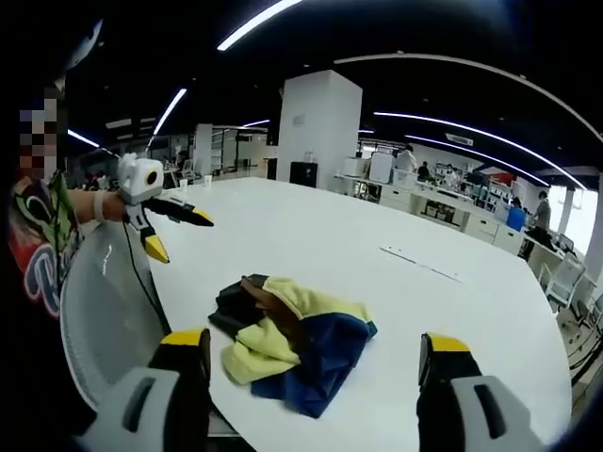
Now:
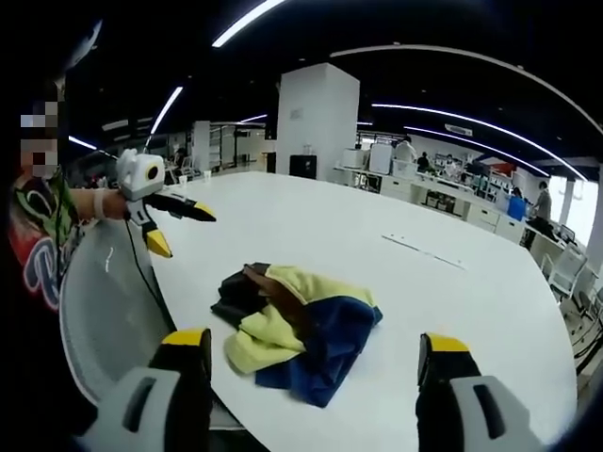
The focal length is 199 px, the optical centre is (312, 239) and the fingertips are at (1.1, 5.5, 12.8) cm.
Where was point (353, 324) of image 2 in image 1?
[348, 340]
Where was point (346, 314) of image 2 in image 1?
[340, 331]
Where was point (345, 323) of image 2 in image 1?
[340, 338]
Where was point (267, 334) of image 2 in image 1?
[263, 347]
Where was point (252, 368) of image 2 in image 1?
[249, 379]
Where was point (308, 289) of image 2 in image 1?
[304, 304]
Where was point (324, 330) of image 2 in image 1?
[319, 344]
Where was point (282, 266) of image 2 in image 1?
[279, 280]
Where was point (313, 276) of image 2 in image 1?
[309, 291]
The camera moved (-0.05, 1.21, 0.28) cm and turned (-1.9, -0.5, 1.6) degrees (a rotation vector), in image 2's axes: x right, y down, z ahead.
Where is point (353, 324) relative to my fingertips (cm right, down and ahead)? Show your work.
In image 1: (348, 340)
Lens distortion: small
With the camera's turn undone = (348, 340) rotated by (1.9, 0.5, -1.6) degrees = (352, 331)
Disparity in y = 331 − 324 = 7 px, too small to triangulate
Depth ≈ 20.9 cm
Right of the camera ≈ 4.7 cm
Down from the camera ≈ 9.6 cm
Offset = (right, down, depth) − fingertips = (4.7, 9.6, 20.9) − (1.1, 5.5, 12.8) = (3.6, 4.1, 8.1) cm
Between the fingers? no
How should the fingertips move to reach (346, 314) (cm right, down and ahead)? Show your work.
In image 1: (340, 331)
Lens distortion: small
With the camera's turn undone = (340, 331) rotated by (1.9, 0.5, -1.6) degrees = (344, 322)
Disparity in y = 322 − 314 = 8 px, too small to triangulate
Depth ≈ 20.8 cm
Right of the camera ≈ 3.7 cm
Down from the camera ≈ 8.4 cm
Offset = (right, down, depth) − fingertips = (3.7, 8.4, 20.8) − (1.1, 5.5, 12.8) = (2.6, 2.9, 8.0) cm
Between the fingers? no
